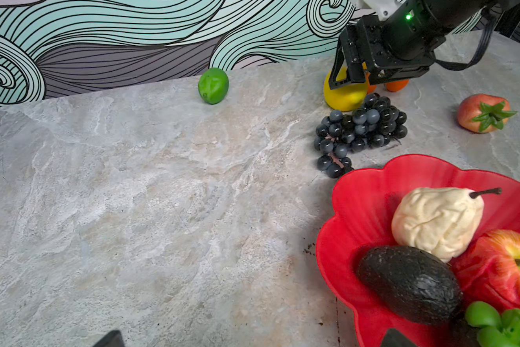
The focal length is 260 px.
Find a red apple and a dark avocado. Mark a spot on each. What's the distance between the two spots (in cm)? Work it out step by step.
Red apple: pixel (510, 272), depth ~ 20.7 cm
Dark avocado: pixel (408, 277), depth ~ 22.5 cm
Gap in the image plane ~ 7.1 cm
Depth gap = 22.5 - 20.7 = 1.8 cm
Straight-line distance = sqrt(gap in the image plane**2 + depth gap**2) = sqrt(7.1**2 + 1.8**2) = 7.3 cm
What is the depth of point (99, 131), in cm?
44.8
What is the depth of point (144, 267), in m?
0.29
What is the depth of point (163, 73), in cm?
56.8
